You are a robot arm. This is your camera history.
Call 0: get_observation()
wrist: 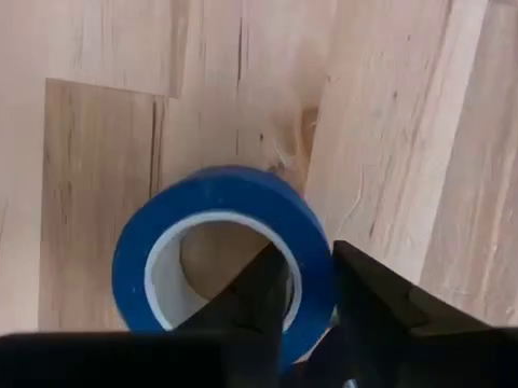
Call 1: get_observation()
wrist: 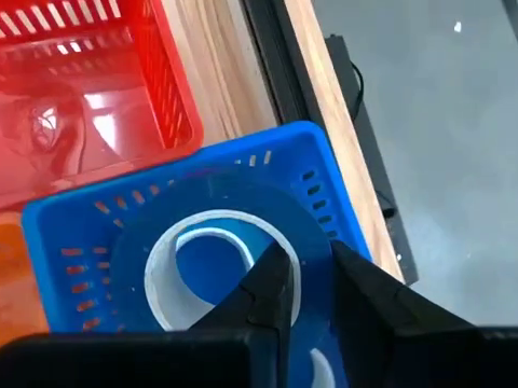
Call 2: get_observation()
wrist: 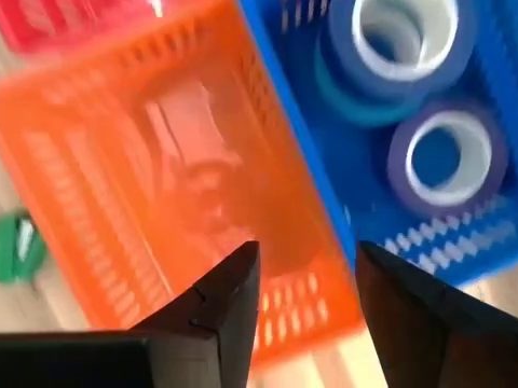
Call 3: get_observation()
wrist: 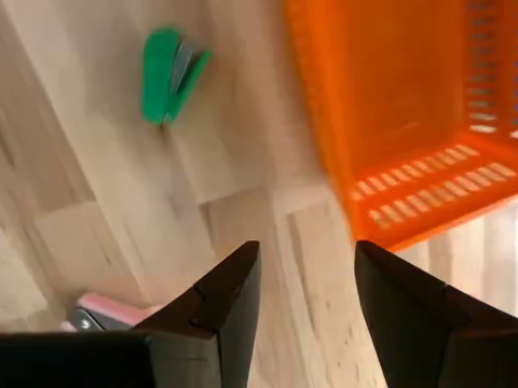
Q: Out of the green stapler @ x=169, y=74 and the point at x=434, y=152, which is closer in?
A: The closer one is the green stapler @ x=169, y=74.
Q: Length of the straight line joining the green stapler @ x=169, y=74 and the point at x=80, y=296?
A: Approximately 123 millimetres.
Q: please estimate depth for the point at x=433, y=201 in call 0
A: Roughly 111 millimetres.
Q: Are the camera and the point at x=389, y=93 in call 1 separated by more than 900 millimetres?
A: yes
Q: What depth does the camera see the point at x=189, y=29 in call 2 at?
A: Close to 146 millimetres.
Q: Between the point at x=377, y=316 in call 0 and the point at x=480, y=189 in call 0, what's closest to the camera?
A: The point at x=377, y=316 in call 0 is closer.
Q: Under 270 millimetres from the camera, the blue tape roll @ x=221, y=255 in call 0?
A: yes
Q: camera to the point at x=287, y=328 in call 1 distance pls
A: The point at x=287, y=328 in call 1 sits about 79 millimetres away.
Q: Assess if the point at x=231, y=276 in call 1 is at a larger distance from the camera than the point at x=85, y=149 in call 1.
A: no
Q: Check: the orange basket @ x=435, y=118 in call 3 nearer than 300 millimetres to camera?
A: yes
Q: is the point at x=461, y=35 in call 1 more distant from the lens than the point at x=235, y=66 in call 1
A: yes
